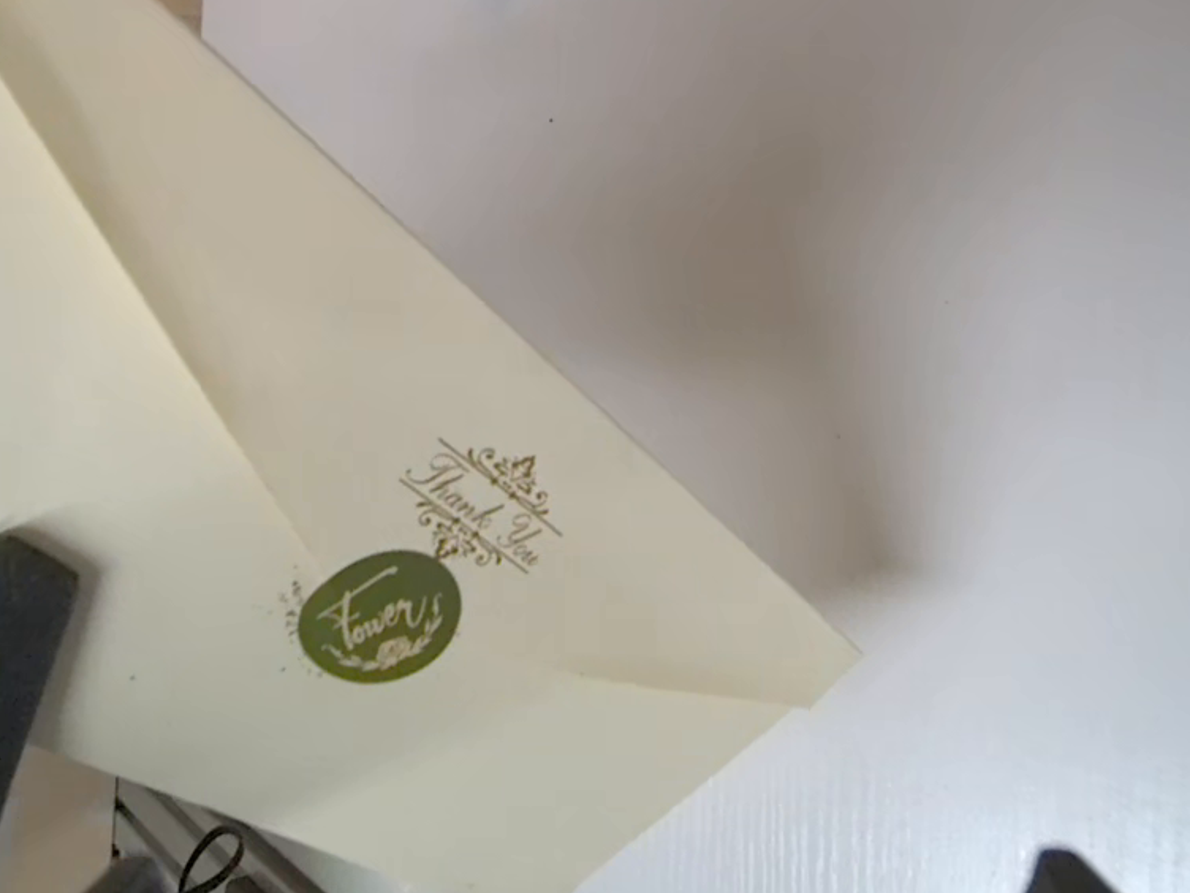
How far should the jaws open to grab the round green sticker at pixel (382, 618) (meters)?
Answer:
0.031 m
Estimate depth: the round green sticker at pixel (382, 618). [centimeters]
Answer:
20.5 cm
